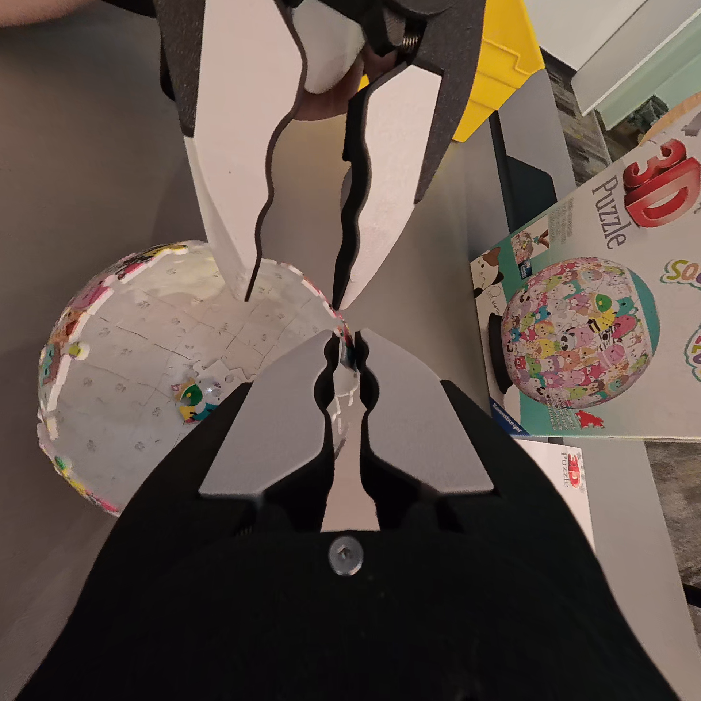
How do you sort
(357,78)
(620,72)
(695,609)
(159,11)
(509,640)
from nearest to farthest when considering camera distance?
1. (509,640)
2. (159,11)
3. (357,78)
4. (695,609)
5. (620,72)

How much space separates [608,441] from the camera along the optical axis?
1.156ft

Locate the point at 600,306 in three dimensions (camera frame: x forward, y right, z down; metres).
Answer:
(0.213, 0.181, -0.032)

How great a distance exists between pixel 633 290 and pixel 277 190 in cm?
28.4

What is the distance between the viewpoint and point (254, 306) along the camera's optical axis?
0.537ft

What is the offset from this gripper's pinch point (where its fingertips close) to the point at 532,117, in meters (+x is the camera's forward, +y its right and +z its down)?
(0.339, 0.301, -0.376)

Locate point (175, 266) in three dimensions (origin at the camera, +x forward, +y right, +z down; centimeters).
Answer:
(11.4, -6.8, -3.3)

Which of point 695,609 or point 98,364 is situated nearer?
point 98,364

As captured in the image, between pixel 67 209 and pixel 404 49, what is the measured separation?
9.20 inches

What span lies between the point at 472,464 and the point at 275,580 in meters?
0.048

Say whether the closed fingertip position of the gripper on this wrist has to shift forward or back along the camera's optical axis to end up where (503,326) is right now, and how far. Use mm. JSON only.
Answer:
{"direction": "forward", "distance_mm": 144}

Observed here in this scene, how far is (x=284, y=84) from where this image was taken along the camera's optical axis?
87 mm

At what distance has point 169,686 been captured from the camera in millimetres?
38

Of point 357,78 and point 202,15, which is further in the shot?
point 357,78

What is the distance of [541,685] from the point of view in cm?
3.8

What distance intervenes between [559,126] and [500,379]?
52.2cm

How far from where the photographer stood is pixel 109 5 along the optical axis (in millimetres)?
249

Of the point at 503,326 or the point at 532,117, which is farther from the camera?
the point at 532,117

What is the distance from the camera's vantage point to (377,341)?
0.118 m

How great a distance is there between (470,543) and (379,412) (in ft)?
0.127

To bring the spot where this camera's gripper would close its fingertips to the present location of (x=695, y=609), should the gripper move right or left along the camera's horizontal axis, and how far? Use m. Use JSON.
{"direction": "right", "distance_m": 1.649}

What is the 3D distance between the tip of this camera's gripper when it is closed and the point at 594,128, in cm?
360.8

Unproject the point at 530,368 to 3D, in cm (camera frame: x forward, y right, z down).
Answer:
(26.0, 15.9, 1.6)

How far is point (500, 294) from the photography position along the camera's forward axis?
0.971 ft

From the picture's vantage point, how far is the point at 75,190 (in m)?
0.204

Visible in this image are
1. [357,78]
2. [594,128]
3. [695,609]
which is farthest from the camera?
[594,128]

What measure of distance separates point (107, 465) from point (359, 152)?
0.466ft
